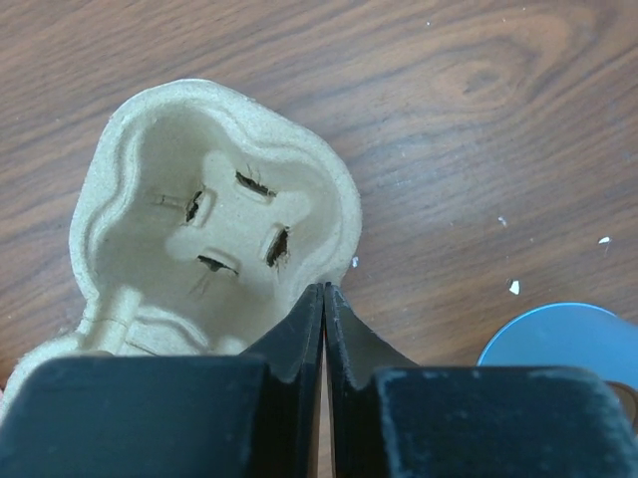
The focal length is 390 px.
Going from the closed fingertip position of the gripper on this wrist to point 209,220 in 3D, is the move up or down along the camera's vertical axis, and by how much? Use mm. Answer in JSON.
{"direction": "up", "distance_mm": 29}

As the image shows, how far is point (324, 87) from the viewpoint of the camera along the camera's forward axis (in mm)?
210

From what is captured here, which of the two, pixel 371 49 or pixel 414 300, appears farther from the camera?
pixel 414 300

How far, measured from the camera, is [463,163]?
216mm

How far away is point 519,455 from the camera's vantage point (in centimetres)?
2.9

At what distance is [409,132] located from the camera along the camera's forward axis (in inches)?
8.40

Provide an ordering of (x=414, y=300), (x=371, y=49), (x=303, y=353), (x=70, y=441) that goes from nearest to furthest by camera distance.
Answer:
(x=70, y=441), (x=303, y=353), (x=371, y=49), (x=414, y=300)

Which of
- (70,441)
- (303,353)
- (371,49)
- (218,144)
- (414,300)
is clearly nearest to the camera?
(70,441)

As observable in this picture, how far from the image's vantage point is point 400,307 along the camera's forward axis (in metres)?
0.229

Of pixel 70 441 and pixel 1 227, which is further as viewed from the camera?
pixel 1 227

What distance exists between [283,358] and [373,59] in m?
0.181

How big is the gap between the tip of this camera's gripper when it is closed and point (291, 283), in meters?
0.028

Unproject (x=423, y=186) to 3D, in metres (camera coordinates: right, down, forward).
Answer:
(0.053, -0.033, 0.218)

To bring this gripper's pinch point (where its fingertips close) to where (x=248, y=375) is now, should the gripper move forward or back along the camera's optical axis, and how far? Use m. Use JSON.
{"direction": "back", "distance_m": 0.115}

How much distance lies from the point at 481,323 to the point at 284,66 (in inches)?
7.20

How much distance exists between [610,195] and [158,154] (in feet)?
0.769

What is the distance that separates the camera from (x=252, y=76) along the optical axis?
0.688ft

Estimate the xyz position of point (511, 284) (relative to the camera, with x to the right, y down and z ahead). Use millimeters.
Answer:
(107, 23, 226)

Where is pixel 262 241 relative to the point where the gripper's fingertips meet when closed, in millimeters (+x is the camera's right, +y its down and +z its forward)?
(-29, -20, 35)

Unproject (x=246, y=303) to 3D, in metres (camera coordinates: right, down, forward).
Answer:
(-0.037, 0.027, 0.180)

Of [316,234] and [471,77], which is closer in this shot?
[316,234]

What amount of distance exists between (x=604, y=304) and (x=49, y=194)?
327 millimetres

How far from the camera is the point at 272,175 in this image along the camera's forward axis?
0.164 metres

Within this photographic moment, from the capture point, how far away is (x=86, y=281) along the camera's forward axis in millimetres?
148

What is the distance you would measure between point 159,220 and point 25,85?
5.15 inches

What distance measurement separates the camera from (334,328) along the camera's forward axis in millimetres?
99

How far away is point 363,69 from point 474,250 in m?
0.117
